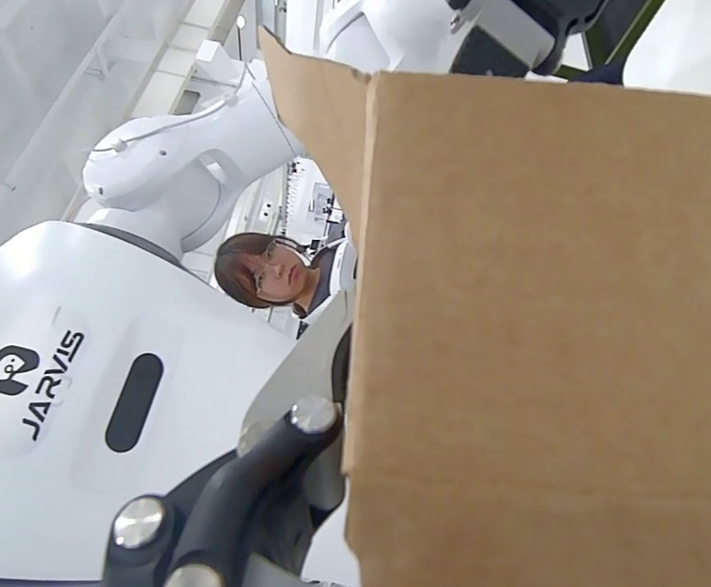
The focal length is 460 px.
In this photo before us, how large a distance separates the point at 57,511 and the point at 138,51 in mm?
6326

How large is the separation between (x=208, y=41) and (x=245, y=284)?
5863 millimetres

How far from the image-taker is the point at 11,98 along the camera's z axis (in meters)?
4.204

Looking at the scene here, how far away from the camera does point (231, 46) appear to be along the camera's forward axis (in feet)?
19.573

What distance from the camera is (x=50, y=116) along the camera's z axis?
4.455 metres

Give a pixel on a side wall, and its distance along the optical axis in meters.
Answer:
[610, 411], 0.056 meters

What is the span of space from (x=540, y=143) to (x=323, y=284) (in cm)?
103.0

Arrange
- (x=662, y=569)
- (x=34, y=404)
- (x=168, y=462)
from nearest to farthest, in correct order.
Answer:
1. (x=662, y=569)
2. (x=34, y=404)
3. (x=168, y=462)

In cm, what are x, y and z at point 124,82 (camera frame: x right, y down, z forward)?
(-267.0, -243.0, 523.1)

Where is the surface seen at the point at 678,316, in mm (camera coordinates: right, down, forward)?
(47, 3, 62)

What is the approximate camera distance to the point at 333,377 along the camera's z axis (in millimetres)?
92

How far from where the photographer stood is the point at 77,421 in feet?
0.994

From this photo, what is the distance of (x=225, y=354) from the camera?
0.378 metres

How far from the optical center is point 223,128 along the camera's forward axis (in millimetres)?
452

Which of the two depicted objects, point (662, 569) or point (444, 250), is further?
point (444, 250)

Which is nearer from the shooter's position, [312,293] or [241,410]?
[241,410]

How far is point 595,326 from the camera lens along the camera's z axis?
0.203ft

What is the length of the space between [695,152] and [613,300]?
0.126ft
